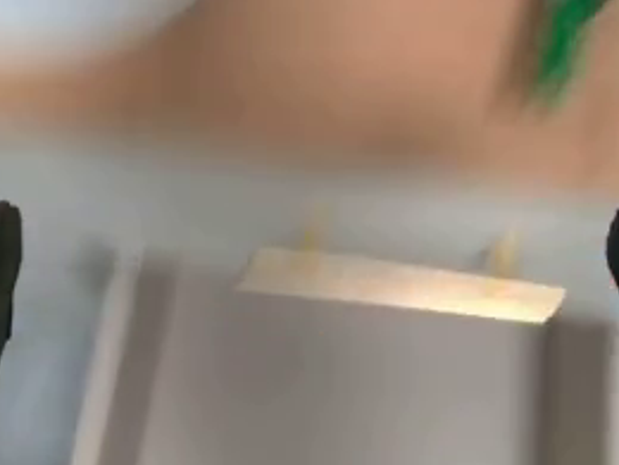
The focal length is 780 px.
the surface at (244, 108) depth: 10.9 inches.
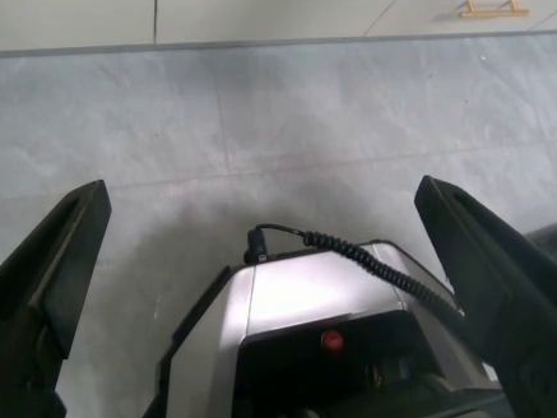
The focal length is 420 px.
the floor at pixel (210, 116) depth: 32.3 inches.
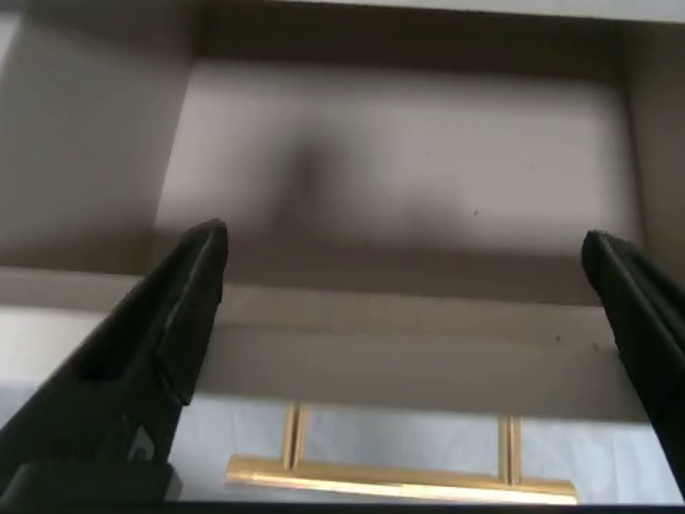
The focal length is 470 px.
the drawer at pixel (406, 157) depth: 11.8 inches.
